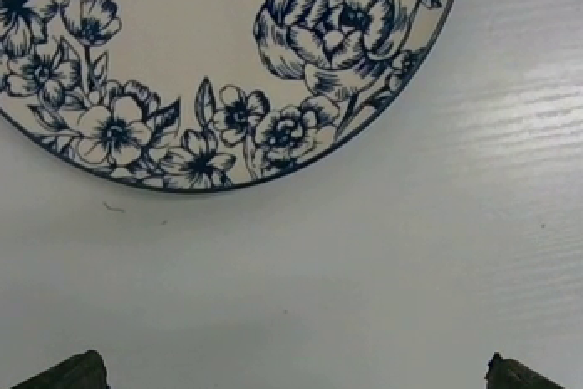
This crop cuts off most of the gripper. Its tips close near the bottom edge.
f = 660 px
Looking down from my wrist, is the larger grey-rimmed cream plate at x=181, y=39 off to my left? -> Yes.
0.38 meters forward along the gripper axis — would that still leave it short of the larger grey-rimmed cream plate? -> No.
